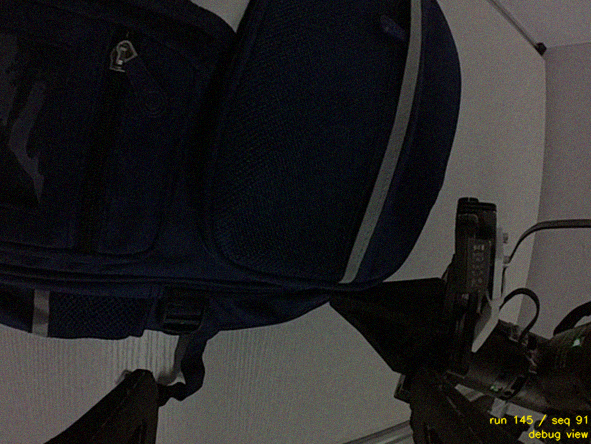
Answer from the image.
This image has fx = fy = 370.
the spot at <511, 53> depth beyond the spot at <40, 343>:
312 mm.
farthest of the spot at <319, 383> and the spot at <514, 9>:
The spot at <514, 9>.
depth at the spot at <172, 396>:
306 mm.
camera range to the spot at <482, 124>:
509 mm.
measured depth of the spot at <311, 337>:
382 mm.
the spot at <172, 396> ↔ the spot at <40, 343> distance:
129 mm.
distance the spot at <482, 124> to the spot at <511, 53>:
197 mm.
